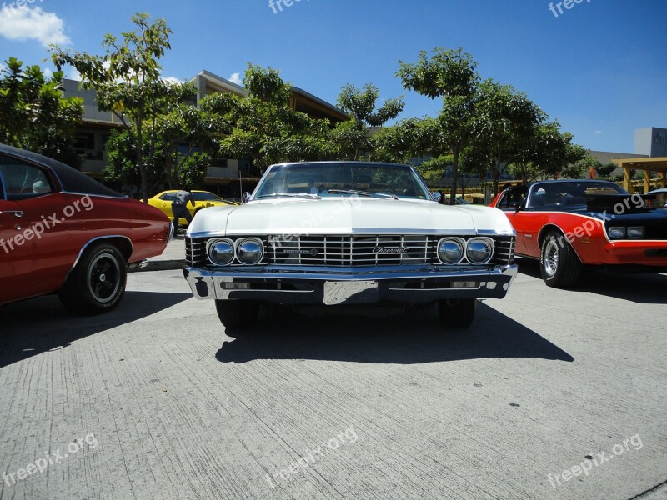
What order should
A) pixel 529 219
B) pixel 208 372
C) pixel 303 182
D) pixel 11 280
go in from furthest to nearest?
pixel 529 219
pixel 303 182
pixel 11 280
pixel 208 372

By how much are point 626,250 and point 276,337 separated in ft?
13.4

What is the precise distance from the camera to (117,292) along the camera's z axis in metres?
4.91

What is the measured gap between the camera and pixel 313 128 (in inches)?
883

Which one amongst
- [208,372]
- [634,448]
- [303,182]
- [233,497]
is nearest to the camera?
[233,497]

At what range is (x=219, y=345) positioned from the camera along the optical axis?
366cm

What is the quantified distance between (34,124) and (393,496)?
12.4m

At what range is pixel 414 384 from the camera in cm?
283

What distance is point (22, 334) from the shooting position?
4.01m

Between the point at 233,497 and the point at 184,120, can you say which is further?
the point at 184,120

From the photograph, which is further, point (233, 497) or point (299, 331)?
point (299, 331)

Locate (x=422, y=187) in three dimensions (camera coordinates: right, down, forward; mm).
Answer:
(854, -597, 4652)

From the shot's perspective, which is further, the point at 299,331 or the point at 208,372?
the point at 299,331

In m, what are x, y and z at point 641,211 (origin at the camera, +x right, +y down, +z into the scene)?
(3.77, -0.47, 5.93)

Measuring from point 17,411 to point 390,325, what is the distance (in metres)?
2.67

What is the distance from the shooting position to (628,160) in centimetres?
2384

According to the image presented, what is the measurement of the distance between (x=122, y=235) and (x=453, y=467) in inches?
160

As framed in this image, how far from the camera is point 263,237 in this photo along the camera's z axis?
3322 mm

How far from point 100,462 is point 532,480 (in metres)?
1.75

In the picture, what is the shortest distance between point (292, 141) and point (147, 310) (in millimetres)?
14740

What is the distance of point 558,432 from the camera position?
2270mm

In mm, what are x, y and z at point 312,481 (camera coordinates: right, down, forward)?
(-83, 903, 1887)

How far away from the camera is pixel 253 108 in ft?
68.4
